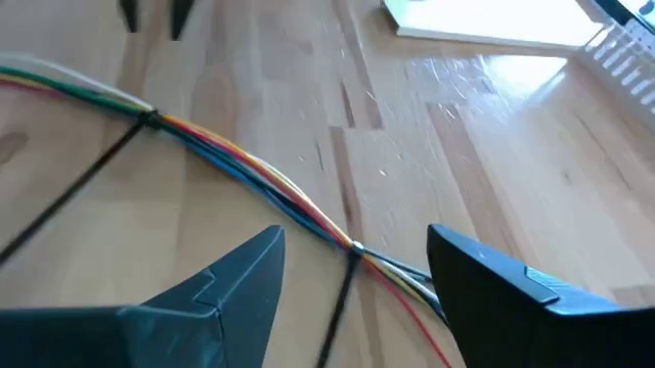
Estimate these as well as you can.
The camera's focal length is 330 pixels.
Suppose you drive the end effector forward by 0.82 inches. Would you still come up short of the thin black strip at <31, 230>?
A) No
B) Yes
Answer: B)
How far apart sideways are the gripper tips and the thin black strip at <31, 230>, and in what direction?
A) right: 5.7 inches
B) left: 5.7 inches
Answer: B)
